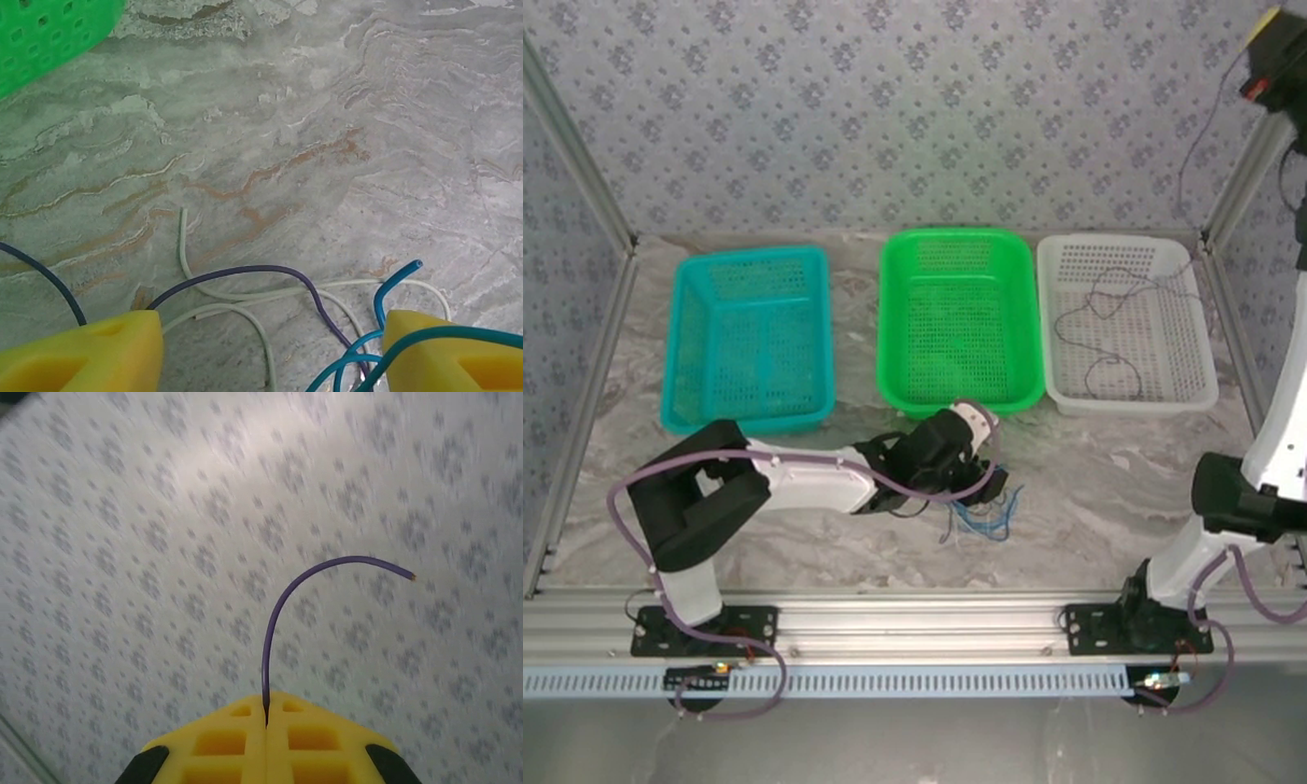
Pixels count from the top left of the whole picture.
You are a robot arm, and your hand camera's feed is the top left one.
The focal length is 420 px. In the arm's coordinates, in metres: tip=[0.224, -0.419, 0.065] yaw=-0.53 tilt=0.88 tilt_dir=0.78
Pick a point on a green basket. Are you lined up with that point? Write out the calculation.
Green basket: at (4, 13)
Going straight down, the gripper lands at: (230, 338)
Offset right in the image ~ -0.063 m
Offset up in the image ~ 0.063 m
Image right, in the arm's axes = (cos(yaw), sin(yaw)) = (cos(-0.53), sin(-0.53)) = (0.863, -0.506)
Image up, in the arm's axes = (-sin(yaw), cos(yaw)) = (0.506, 0.863)
Move = offset right * image right + offset up * image up = -0.063 * (0.863, -0.506) + 0.063 * (0.506, 0.863) = (-0.022, 0.086) m
New position = tip + move = (0.224, -0.419) + (-0.022, 0.086) = (0.202, -0.333) m
Distance to move = sqrt((-0.022)**2 + 0.086**2) = 0.089 m
Lined up (within 0.02 m)? 0.089 >= 0.02, so no
